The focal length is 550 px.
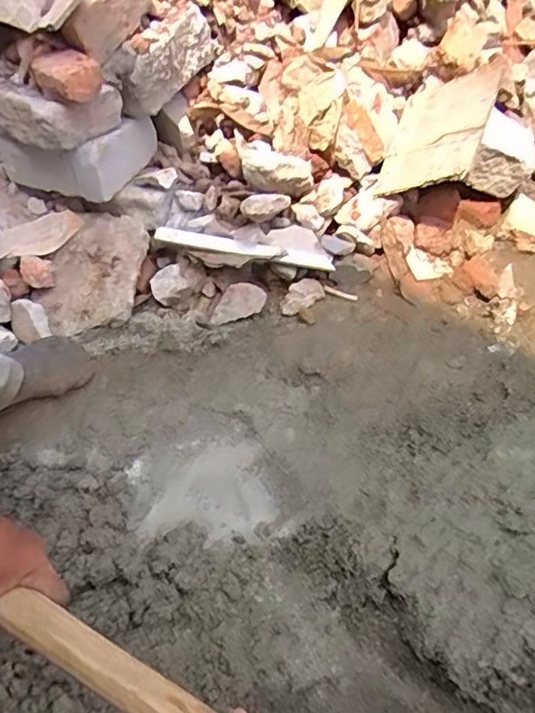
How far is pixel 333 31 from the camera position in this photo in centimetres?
105.4

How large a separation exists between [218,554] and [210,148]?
2.348ft

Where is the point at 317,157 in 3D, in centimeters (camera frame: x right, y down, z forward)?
(9.3, -37.1, 102.4)

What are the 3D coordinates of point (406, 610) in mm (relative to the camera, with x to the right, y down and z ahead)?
(170, 313, 674)

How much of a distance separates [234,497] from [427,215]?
67.7 centimetres

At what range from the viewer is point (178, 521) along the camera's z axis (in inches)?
34.35

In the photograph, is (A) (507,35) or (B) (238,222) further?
(A) (507,35)

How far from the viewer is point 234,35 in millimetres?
1000

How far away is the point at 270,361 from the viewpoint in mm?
985

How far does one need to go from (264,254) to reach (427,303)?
1.095 feet

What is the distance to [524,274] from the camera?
45.45 inches

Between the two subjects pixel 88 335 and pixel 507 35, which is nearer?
pixel 88 335

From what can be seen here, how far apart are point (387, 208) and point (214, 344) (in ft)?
1.370

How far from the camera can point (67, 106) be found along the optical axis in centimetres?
82.8

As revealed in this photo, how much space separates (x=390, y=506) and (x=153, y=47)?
2.667 feet

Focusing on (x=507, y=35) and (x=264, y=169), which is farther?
(x=507, y=35)

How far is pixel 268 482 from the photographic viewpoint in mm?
915

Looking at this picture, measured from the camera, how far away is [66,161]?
35.21 inches

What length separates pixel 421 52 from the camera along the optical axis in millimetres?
1092

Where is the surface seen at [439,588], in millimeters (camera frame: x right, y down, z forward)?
(213, 287, 676)

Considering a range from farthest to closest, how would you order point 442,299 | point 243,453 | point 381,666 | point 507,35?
point 507,35 → point 442,299 → point 243,453 → point 381,666

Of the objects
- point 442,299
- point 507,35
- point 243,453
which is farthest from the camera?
point 507,35

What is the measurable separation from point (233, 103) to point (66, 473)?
27.95 inches
